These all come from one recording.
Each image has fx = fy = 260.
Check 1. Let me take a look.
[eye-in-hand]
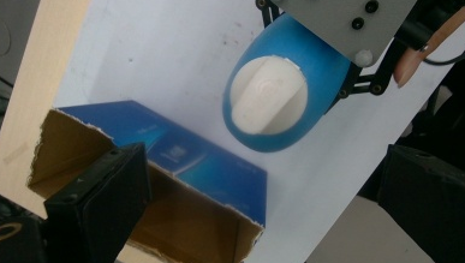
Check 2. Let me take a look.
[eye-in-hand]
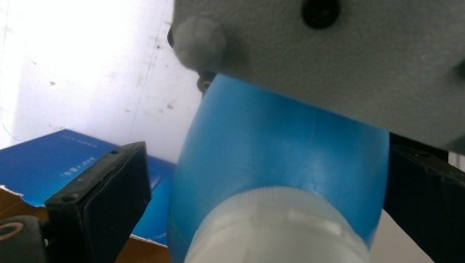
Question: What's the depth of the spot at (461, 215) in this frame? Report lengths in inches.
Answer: 2.5 in

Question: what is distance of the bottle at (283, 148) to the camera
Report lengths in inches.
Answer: 2.6 in

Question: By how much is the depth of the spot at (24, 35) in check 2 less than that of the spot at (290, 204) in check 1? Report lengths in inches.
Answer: 3.6 in

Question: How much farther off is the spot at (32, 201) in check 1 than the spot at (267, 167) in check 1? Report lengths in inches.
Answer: 3.2 in

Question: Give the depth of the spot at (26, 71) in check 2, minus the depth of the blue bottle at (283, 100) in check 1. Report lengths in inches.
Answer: 9.5 in

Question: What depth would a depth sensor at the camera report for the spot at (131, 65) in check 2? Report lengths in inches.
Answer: 13.4 in

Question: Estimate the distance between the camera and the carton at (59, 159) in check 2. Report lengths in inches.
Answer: 11.1 in

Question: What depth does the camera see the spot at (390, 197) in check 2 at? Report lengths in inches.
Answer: 3.4 in

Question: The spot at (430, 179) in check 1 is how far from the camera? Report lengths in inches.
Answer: 2.8 in

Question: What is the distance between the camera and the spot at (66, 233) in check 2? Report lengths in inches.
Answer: 2.4 in

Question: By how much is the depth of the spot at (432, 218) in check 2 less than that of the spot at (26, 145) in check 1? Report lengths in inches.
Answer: 15.8 in

